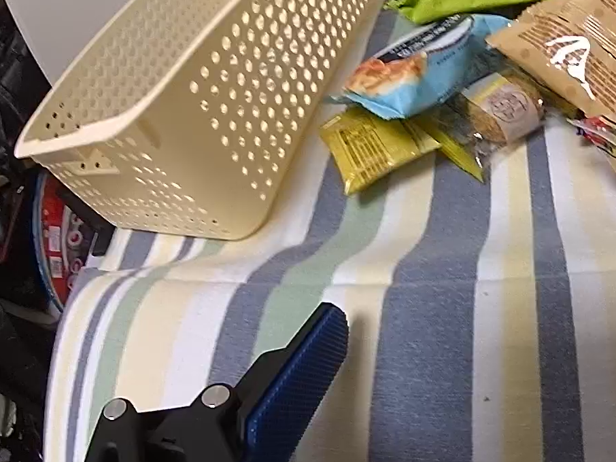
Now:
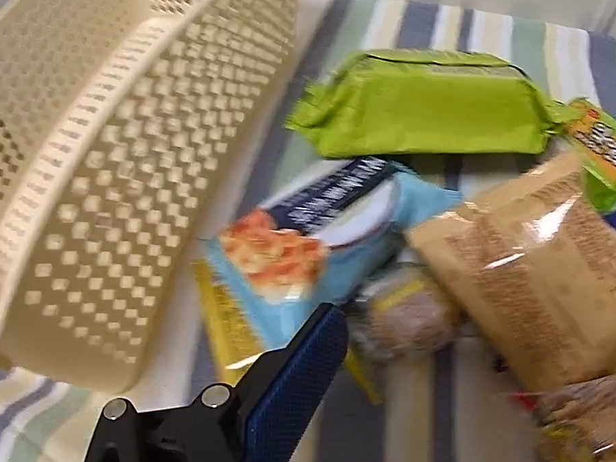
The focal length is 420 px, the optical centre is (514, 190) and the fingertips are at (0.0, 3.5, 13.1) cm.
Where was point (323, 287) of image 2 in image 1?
[427, 83]
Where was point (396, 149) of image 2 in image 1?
[469, 6]
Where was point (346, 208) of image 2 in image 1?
[437, 39]
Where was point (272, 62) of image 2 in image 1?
out of view
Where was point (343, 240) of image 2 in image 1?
[436, 47]
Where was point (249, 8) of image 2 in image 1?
out of view
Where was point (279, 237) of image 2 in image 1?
[388, 65]
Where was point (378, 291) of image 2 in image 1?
[472, 90]
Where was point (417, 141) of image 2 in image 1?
out of view
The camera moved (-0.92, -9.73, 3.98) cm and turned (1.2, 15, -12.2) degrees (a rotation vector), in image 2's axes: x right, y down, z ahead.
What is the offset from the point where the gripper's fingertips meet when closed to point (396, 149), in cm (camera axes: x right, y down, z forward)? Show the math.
Same point in image 1: (469, 6)
Lens distortion: too large to triangulate
Depth by eye: about 18.6 cm
Right of the camera: about -5.4 cm
Down from the camera: about -1.9 cm
Offset = (right, down, depth) - fingertips = (-5.4, -1.9, 18.6) - (0.0, 3.5, 13.1) = (-5.4, -5.4, 5.5) cm
Between the fingers? no
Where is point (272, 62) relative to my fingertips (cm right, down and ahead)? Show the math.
Same point in image 1: out of view, so can't triangulate
Depth by eye: about 22.7 cm
Right of the camera: about -15.4 cm
Down from the camera: about -8.1 cm
Offset = (right, down, depth) - fingertips = (-15.4, -8.1, 22.7) - (0.0, 3.5, 13.1) = (-15.4, -11.6, 9.6) cm
Between the fingers? no
